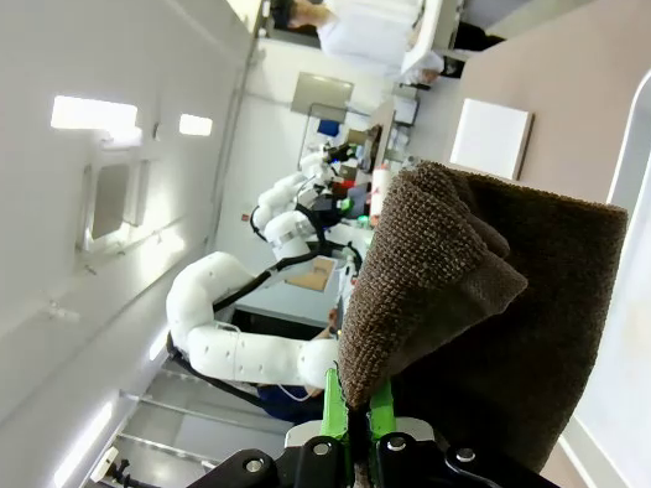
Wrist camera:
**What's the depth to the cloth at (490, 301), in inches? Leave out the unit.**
4.5

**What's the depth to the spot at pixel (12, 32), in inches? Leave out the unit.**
60.8

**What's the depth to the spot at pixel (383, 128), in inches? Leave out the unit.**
94.2

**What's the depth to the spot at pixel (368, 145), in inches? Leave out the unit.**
100.8

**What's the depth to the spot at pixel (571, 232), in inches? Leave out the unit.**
5.0

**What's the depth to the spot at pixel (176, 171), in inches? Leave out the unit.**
169.9

